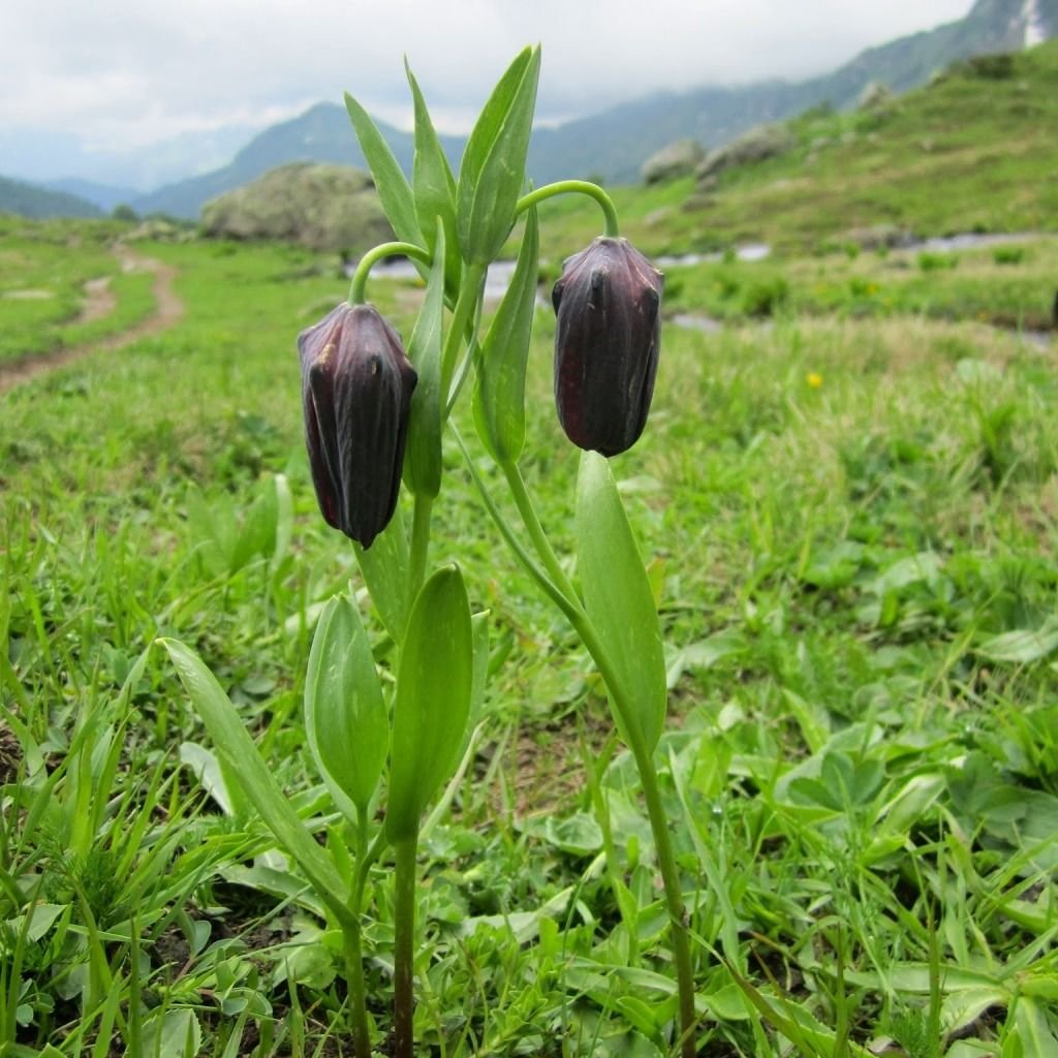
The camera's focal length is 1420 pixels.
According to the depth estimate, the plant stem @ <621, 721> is 0.344 m from the camera.
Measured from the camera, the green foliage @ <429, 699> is 0.337 m away.
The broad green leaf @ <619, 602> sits 0.344 m from the camera.
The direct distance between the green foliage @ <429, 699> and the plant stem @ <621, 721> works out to 0.047 m.
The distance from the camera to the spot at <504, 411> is 0.341 m.
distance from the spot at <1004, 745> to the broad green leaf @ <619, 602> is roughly 0.112 m
